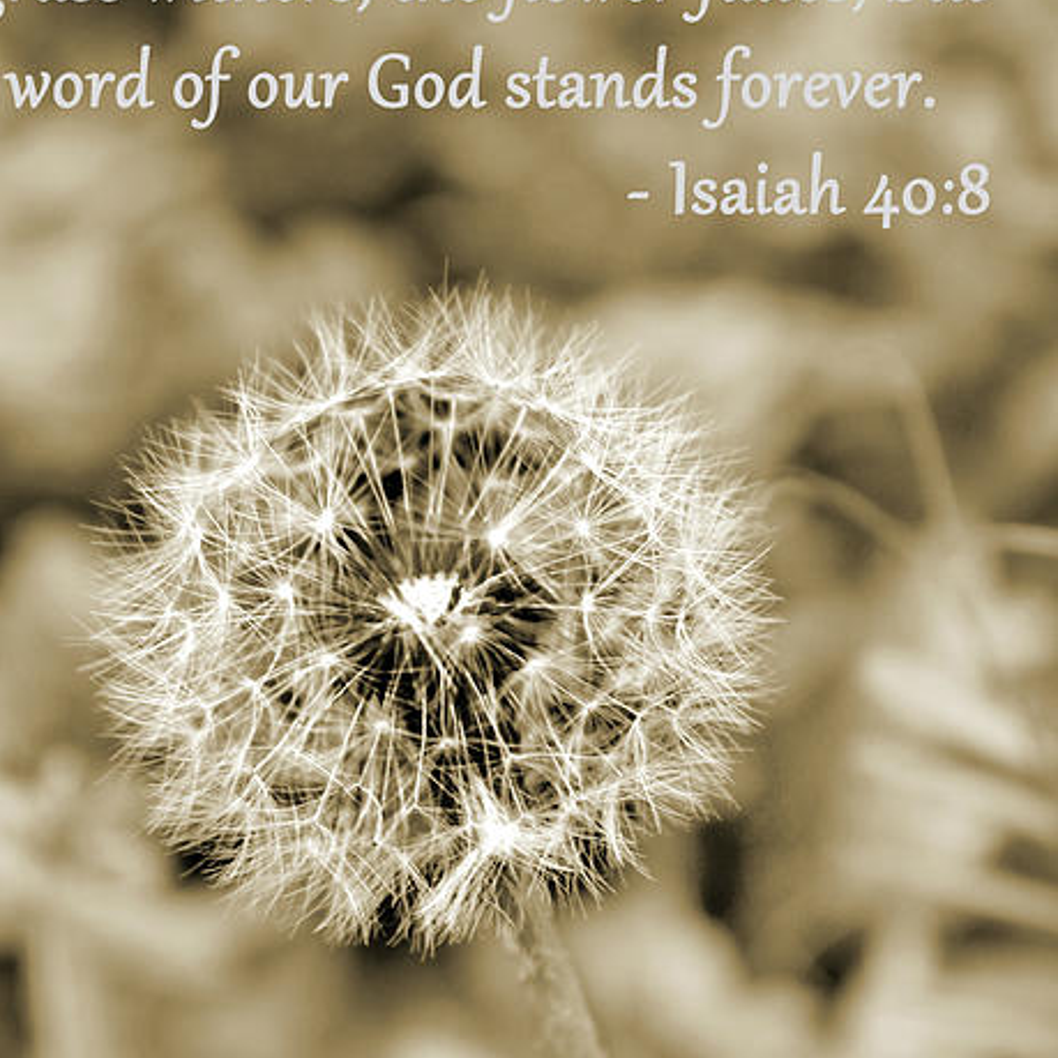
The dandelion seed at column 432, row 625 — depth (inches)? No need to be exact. 7 in
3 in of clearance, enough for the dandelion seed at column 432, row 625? yes
